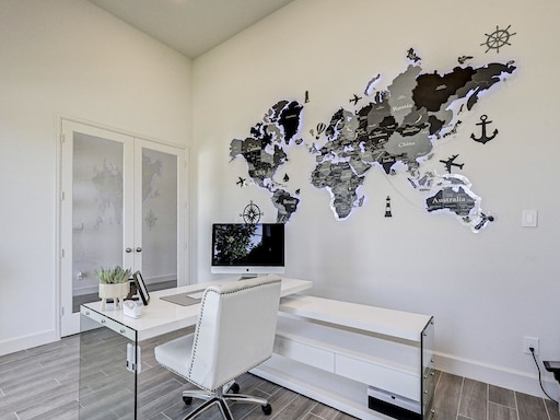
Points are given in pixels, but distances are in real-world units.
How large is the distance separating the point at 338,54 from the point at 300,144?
984mm

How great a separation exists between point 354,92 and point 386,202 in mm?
1143

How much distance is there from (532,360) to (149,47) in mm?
5164

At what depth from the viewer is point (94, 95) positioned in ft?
11.3

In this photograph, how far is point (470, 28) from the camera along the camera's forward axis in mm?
2497

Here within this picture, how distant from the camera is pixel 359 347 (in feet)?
6.58

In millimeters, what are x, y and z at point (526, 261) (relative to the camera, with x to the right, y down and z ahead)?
(1771, 376, 2284)

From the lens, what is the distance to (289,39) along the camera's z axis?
356 cm

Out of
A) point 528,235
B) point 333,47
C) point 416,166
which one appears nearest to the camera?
point 528,235

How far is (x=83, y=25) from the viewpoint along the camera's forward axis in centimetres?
337

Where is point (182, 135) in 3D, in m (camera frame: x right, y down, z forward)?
(-1.47, -1.12, 4.45)

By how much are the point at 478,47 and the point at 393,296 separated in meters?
2.14

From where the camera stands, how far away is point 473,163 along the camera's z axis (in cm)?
248

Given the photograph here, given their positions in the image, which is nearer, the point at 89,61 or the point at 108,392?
the point at 108,392

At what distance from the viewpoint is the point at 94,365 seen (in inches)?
72.5

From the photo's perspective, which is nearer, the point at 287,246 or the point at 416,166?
the point at 416,166

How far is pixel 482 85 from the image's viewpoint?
2.43m

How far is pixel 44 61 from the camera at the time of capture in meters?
3.04

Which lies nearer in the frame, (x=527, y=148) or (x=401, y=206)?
(x=527, y=148)

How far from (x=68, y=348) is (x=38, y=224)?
1288mm

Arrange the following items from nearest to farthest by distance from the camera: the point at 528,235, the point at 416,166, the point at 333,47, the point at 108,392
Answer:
1. the point at 108,392
2. the point at 528,235
3. the point at 416,166
4. the point at 333,47

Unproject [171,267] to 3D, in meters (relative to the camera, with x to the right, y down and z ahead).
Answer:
(-1.56, 0.82, 4.24)

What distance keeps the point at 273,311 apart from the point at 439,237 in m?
1.62
